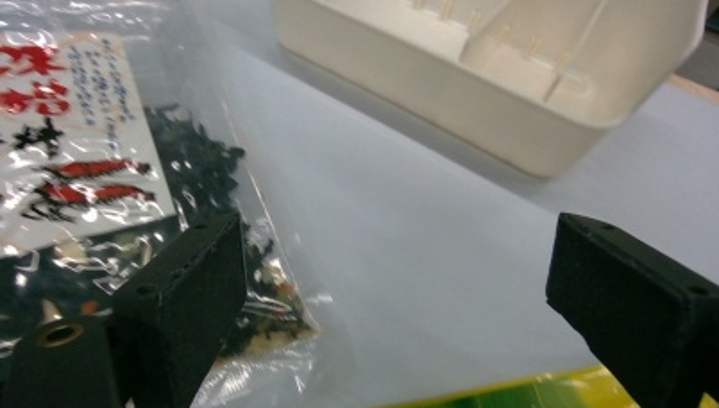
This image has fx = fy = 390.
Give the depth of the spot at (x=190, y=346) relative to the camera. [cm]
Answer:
6.8 cm
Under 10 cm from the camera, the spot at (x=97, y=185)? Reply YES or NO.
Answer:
NO
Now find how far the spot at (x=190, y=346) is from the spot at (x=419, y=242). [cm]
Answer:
13.5 cm
